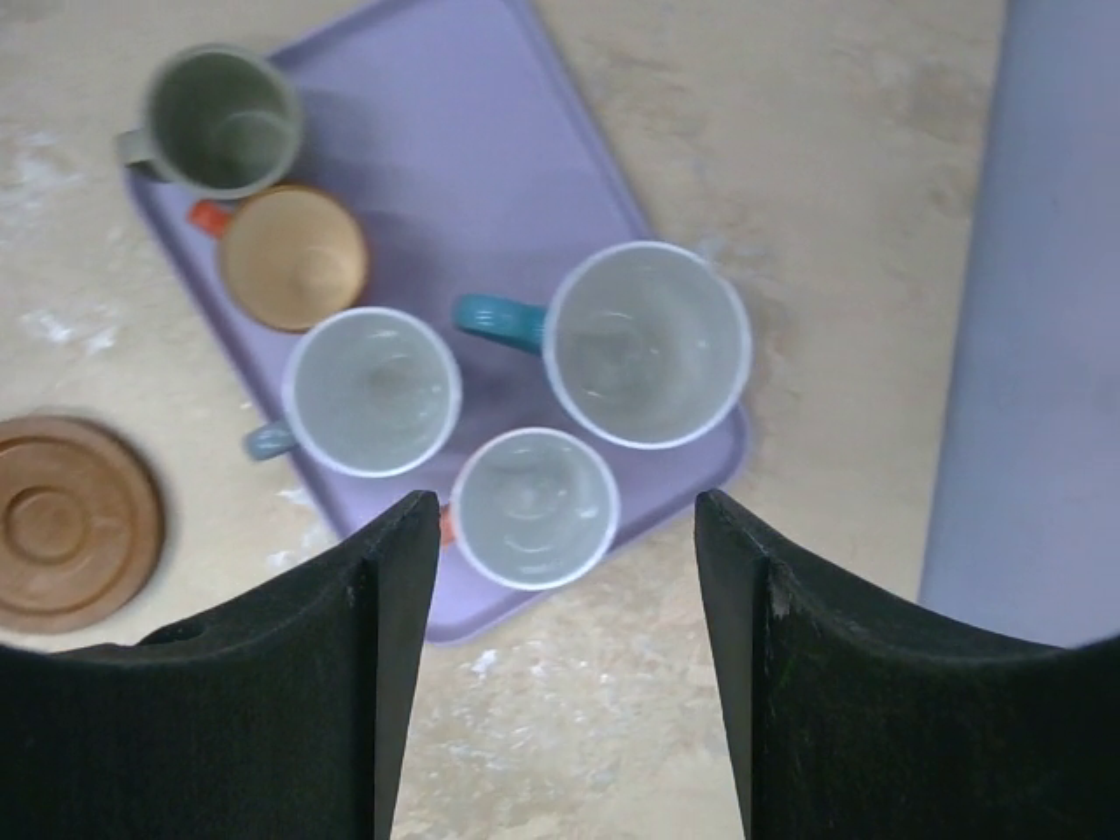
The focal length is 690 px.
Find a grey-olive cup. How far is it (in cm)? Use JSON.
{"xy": [219, 132], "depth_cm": 33.1}
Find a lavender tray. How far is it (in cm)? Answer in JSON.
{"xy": [457, 139], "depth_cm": 35.9}
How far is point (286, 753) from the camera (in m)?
0.070
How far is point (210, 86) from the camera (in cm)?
31.1
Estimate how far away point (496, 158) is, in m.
0.361
